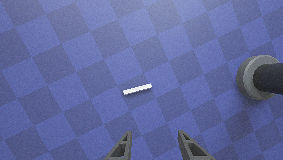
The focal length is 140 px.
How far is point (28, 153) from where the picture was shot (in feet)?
0.806

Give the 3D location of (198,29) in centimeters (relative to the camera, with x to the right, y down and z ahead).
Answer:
(11.1, -9.8, 26.7)

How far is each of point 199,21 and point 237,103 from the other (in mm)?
187

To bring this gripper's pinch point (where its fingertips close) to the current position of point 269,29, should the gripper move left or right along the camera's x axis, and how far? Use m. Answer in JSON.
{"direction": "right", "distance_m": 0.251}

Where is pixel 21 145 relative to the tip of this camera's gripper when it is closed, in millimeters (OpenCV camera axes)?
(-227, 57, 96)

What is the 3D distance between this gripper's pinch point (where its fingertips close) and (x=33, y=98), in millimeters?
224

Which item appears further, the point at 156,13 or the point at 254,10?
the point at 254,10

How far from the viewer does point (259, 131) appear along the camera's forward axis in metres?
0.298

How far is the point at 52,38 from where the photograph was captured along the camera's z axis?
238 mm

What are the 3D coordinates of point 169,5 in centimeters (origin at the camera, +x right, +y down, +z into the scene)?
(5.4, -14.0, 25.8)

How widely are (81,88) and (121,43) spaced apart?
0.362ft

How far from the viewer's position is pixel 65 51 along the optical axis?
242mm

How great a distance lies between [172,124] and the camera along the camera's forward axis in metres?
0.273

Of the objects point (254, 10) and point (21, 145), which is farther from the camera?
point (254, 10)

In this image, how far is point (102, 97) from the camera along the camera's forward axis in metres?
0.254

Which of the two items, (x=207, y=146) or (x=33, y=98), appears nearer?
(x=33, y=98)

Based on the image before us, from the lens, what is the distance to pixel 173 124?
274mm

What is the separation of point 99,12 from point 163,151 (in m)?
0.291

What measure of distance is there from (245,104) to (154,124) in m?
0.198

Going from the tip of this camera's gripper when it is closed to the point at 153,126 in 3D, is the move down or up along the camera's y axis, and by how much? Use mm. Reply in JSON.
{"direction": "down", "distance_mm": 31}

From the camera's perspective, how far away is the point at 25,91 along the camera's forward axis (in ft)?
0.782

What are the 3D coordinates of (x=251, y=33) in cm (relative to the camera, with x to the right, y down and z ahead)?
(22.5, -9.6, 28.0)

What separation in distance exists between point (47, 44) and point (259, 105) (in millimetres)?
435

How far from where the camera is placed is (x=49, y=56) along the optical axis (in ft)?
0.785

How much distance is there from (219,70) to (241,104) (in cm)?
8.7
